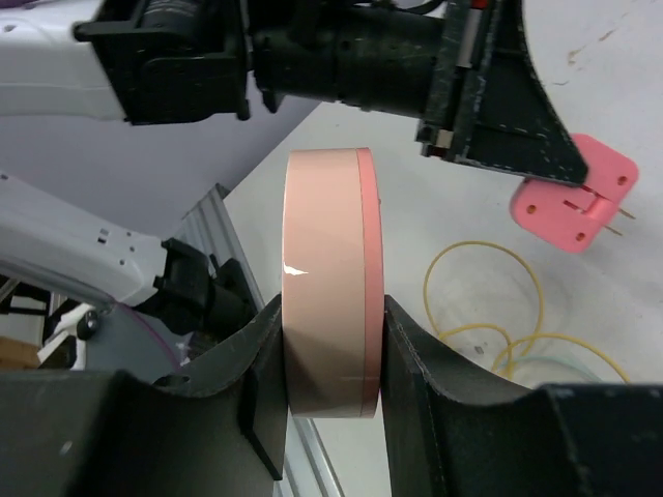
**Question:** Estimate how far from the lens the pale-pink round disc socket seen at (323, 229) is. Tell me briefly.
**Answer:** Approximately 110 mm.

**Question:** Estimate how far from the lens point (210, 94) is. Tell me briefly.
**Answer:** Approximately 227 mm.

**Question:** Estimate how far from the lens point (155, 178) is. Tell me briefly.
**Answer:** Approximately 676 mm.

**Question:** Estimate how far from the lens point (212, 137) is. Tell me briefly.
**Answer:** Approximately 670 mm.

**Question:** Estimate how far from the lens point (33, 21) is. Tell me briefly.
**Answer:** Approximately 209 mm.

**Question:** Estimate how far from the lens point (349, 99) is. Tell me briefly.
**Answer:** Approximately 242 mm.

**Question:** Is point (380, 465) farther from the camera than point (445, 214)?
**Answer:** no

